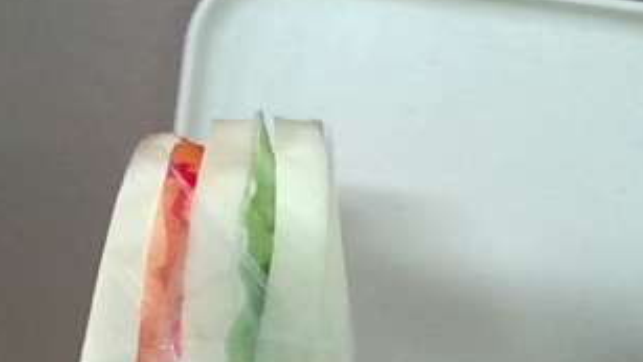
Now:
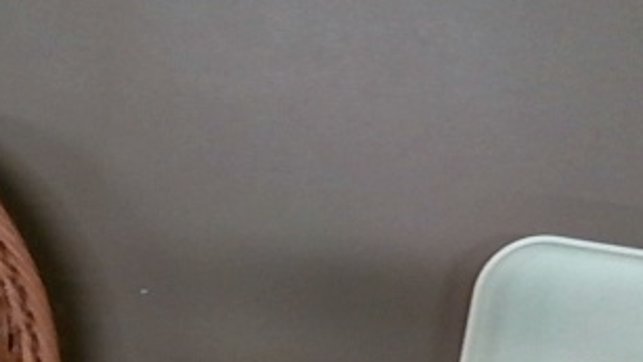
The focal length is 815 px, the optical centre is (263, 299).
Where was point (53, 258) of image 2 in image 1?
out of view
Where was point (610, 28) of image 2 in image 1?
out of view
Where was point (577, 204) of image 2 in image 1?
out of view
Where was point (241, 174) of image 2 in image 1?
out of view
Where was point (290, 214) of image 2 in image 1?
out of view
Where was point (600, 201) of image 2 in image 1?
out of view
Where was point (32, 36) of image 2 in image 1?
out of view
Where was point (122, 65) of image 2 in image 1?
out of view
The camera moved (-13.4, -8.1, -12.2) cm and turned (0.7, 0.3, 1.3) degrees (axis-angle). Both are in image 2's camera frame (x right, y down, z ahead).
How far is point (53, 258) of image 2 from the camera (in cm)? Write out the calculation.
Match in image 1: out of view, so can't triangulate
Depth ~ 45.0 cm
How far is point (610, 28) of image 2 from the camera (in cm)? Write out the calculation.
Match in image 1: out of view, so can't triangulate
Depth ~ 38.3 cm
